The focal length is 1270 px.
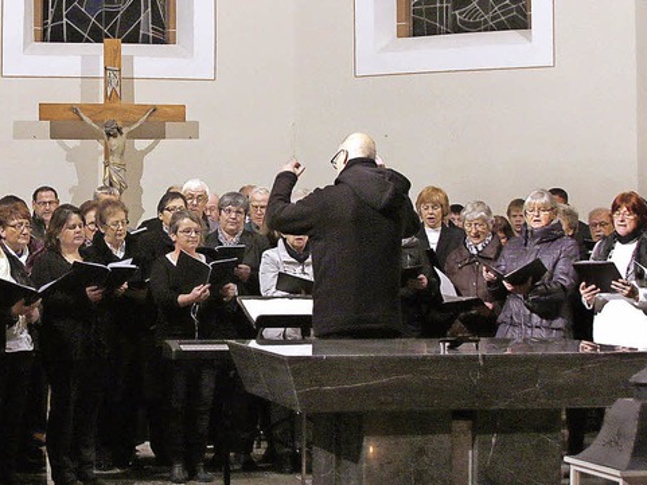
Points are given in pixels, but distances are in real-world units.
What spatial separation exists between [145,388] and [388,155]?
5607mm

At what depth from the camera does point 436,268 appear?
8167 millimetres

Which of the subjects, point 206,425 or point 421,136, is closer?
point 206,425

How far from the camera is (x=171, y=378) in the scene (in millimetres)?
7660

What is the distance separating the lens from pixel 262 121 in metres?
13.2

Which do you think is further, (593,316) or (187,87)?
(187,87)

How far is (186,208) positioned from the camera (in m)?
8.28

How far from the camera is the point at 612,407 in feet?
14.3

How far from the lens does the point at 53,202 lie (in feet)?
32.2

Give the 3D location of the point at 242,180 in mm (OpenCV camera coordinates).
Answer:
(-832, -637, 13037)

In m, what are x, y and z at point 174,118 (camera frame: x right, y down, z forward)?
(-1.50, -1.24, 12.68)

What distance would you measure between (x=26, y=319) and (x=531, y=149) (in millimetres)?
6648

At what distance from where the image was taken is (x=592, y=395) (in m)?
5.01

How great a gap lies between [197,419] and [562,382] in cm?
309

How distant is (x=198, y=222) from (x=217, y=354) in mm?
1277

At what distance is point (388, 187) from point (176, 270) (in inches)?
78.9

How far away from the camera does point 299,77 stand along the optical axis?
43.5ft

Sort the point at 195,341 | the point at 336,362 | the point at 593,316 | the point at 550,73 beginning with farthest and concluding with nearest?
the point at 550,73
the point at 593,316
the point at 195,341
the point at 336,362

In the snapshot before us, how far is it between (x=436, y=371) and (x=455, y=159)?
26.2ft

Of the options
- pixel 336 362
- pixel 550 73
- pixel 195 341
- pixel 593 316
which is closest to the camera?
pixel 336 362

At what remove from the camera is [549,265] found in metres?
7.68

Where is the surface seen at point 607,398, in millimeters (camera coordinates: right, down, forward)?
(1127, 619, 5043)

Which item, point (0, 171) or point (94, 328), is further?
point (0, 171)
